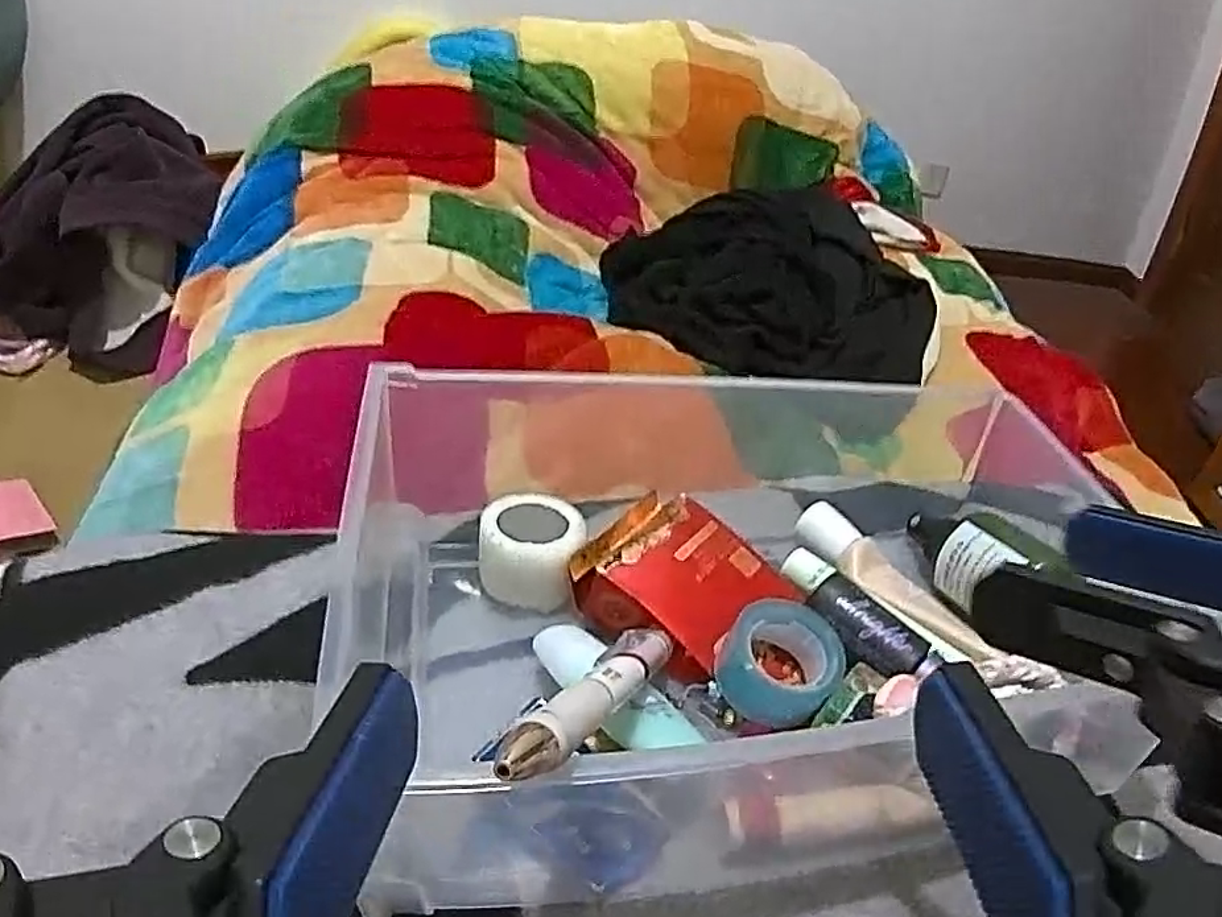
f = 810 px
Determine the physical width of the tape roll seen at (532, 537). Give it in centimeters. 3.2 centimeters.
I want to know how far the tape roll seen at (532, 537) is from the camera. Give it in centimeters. 28.0 centimeters.
